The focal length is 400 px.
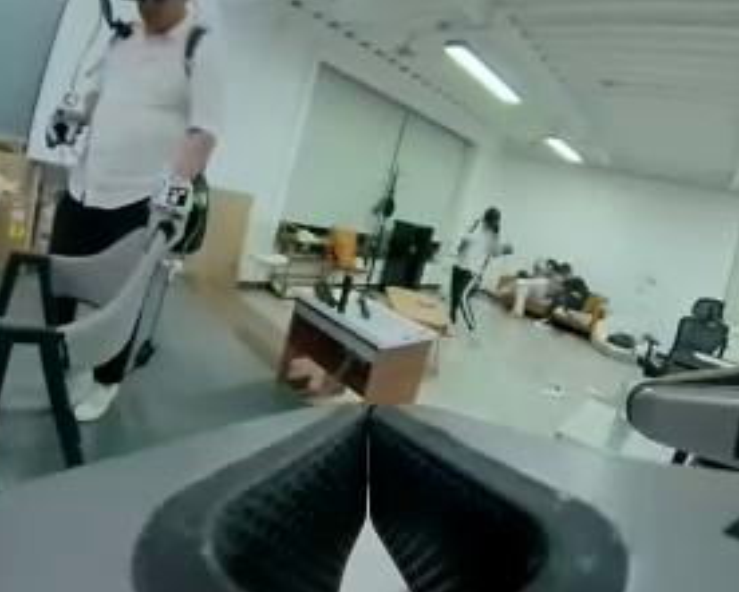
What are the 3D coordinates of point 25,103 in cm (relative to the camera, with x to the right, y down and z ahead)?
(-264.5, -132.6, 225.9)

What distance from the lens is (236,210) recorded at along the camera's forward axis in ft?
11.781

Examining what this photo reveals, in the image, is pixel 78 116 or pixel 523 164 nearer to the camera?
pixel 78 116

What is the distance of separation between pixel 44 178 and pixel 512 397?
3.790 metres

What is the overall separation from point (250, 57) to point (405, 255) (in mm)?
3168

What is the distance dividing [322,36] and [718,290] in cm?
566.2

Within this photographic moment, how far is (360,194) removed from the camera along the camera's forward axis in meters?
4.768

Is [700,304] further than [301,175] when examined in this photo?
No

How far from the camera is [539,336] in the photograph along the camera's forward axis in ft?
17.249

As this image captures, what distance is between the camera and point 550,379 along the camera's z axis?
3807 mm

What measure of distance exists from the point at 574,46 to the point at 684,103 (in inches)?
49.53

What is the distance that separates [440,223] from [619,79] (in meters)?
3.397

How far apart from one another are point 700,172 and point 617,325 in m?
2.311

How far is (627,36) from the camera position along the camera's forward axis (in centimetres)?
217.1

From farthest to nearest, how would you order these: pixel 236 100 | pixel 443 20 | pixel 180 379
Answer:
pixel 236 100
pixel 443 20
pixel 180 379

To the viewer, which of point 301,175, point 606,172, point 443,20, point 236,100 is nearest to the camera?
point 443,20

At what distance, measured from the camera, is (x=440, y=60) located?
12.288 ft

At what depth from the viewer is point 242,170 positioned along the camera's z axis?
3526 millimetres

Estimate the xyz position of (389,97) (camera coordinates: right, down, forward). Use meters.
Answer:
(0.258, -2.413, 4.537)

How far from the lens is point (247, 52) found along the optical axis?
3075 mm

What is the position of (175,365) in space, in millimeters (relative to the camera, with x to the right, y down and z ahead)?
(-910, 356, 1842)

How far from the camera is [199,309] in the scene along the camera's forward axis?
101.78 inches
